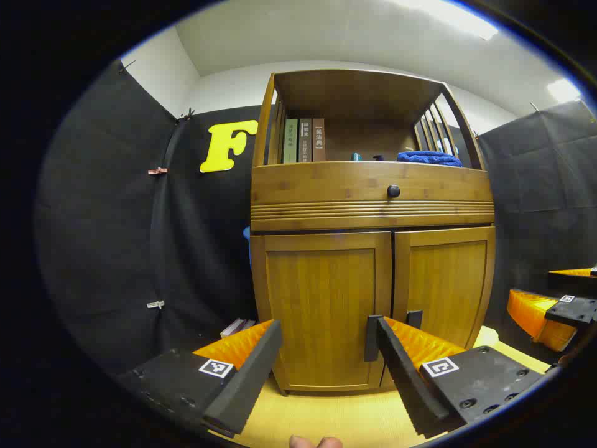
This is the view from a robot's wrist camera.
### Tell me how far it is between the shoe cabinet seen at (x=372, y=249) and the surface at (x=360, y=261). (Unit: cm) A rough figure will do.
4 cm

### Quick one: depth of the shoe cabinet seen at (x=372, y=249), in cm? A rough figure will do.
36 cm

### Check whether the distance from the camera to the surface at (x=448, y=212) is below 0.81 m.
yes

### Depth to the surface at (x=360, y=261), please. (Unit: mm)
366 mm

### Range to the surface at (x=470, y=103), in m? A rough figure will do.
0.89 m

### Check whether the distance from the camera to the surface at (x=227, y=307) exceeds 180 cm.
no

